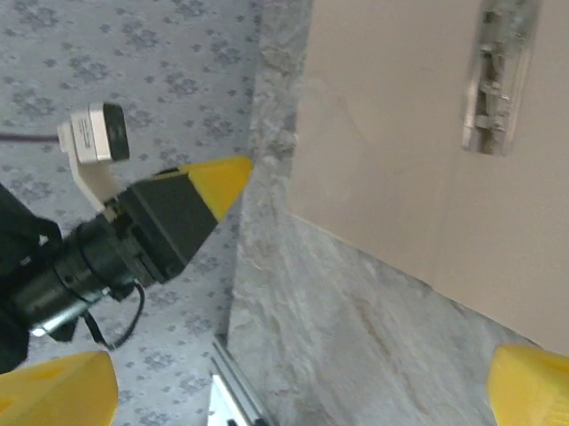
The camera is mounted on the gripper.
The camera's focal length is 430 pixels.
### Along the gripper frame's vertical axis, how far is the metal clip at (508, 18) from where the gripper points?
0.064 m up

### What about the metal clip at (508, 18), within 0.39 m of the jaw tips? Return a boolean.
true

